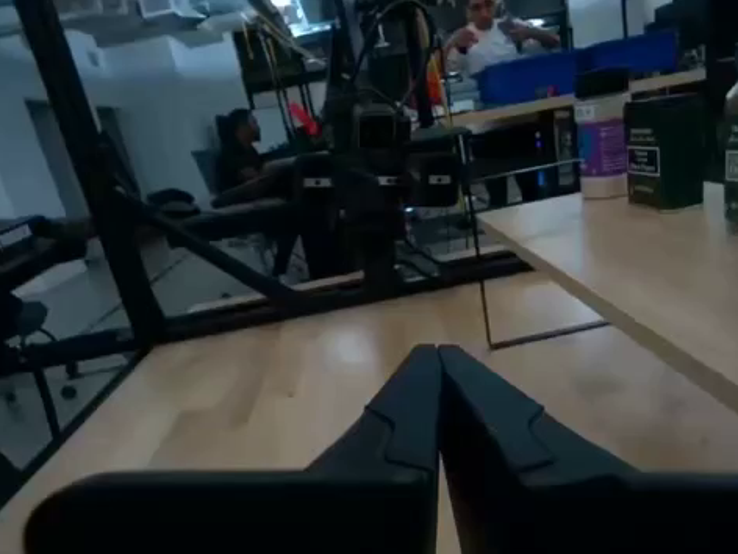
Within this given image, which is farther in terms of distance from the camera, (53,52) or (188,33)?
(188,33)

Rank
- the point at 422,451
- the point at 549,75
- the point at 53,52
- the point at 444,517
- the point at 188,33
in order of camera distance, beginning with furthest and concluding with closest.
1. the point at 188,33
2. the point at 549,75
3. the point at 53,52
4. the point at 444,517
5. the point at 422,451

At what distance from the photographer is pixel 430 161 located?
0.587 metres

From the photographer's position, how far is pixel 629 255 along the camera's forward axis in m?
0.318

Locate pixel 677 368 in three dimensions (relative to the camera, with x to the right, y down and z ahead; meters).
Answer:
(0.125, 0.037, 0.200)

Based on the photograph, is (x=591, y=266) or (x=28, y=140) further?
(x=28, y=140)

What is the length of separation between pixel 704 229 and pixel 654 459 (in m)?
0.164

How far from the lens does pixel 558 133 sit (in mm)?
2778

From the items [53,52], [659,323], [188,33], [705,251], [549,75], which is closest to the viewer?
[659,323]

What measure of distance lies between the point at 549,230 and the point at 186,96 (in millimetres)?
5888

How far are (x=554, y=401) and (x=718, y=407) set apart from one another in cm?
12.3

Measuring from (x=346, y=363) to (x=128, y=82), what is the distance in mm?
5961

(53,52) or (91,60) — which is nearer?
(53,52)

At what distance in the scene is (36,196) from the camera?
5.486 metres

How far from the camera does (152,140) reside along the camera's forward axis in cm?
564.2

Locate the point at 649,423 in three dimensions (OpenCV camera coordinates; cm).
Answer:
(21.7, 11.3, 38.2)

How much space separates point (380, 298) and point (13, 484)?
483mm

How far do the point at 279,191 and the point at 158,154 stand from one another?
5063 millimetres

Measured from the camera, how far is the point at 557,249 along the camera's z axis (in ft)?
1.164

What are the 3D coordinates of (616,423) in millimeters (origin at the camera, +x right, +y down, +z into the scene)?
(195, 115, 390)

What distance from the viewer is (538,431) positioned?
0.067m

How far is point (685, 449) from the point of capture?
1.140ft

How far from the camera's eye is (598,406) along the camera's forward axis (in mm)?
416
